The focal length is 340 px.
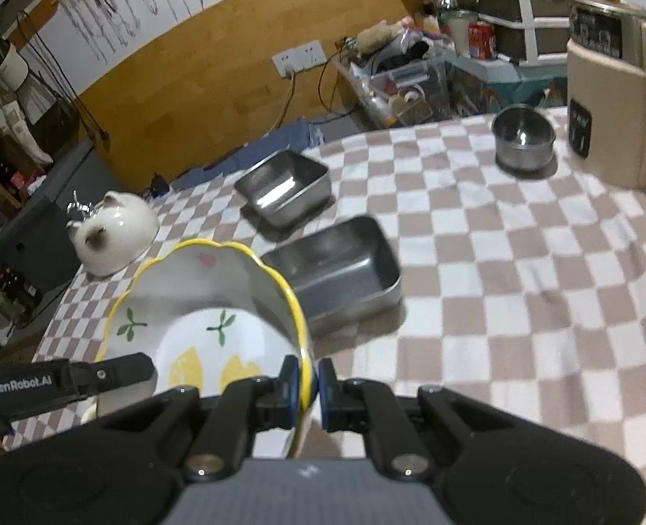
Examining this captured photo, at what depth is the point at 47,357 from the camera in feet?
1.48

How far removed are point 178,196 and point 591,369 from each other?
2.267ft

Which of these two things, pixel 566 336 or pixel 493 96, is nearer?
pixel 566 336

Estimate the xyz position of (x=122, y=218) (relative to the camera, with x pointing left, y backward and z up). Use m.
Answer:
(0.333, -0.504, 0.078)

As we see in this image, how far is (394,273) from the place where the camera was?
0.927 feet

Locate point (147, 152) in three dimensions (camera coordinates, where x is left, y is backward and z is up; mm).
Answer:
(676, -1179, 439)

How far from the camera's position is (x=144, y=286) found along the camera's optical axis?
0.17m

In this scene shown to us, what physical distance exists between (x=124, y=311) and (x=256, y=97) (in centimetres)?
111.1

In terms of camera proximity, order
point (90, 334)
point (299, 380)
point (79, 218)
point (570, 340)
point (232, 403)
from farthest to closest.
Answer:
point (79, 218) > point (90, 334) > point (570, 340) > point (299, 380) > point (232, 403)

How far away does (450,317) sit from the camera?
270 millimetres

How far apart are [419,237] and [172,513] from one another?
332 mm

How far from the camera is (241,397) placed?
0.08 m

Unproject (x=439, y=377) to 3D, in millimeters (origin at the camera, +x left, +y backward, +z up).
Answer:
(-88, -239, -85)

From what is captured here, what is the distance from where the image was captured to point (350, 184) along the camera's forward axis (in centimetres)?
44.6

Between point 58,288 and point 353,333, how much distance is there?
4.497ft

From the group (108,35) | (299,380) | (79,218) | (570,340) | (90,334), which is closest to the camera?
(299,380)

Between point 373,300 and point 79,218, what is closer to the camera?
point 373,300

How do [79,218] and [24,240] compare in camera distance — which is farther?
[24,240]

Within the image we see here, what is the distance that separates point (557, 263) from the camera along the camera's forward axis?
10.20 inches

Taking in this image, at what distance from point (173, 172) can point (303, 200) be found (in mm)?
1063

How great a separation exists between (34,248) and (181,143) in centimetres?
70.0

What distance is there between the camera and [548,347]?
0.713 ft

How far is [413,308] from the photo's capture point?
0.942 feet
